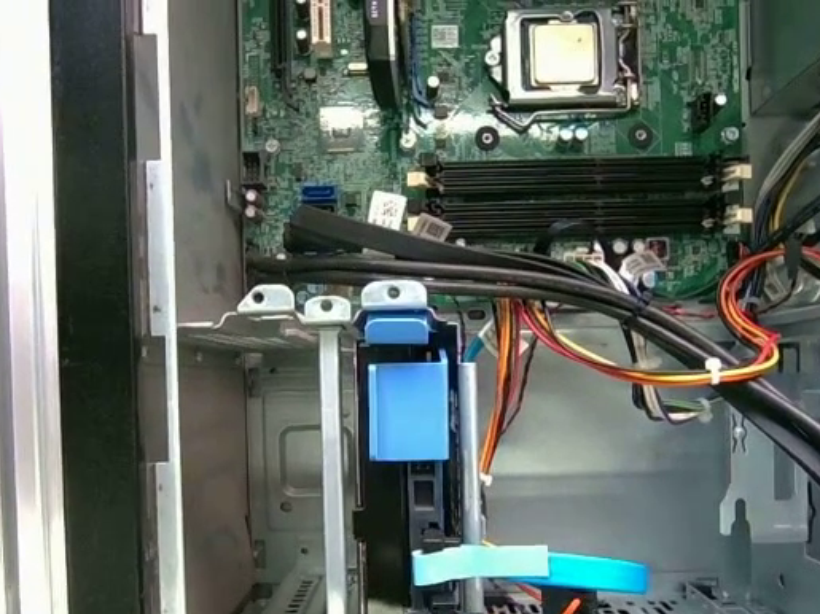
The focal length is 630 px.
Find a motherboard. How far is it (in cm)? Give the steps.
Pixel: (505, 120)
Endpoints: (242, 149), (742, 149)
Size in pixels = 742 − 242 = 500 px
True size ≈ 24.5 cm
Distance = focal length × true size / size in pixels = 630 × 24.5 / 500 = 30.9 cm
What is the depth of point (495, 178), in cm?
30.0
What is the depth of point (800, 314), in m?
0.26
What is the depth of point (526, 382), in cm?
32.4
